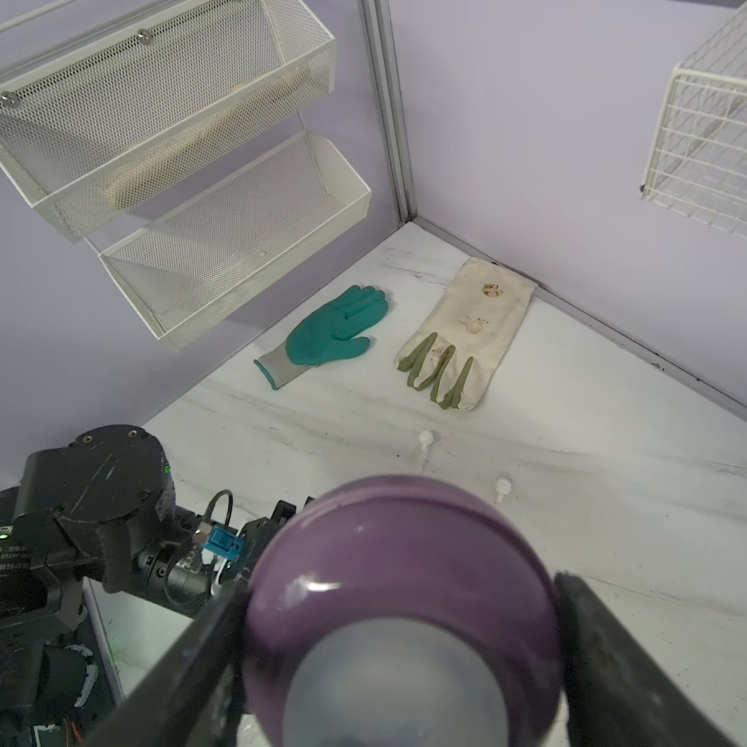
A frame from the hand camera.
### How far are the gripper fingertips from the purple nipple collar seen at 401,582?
Approximately 27 mm.

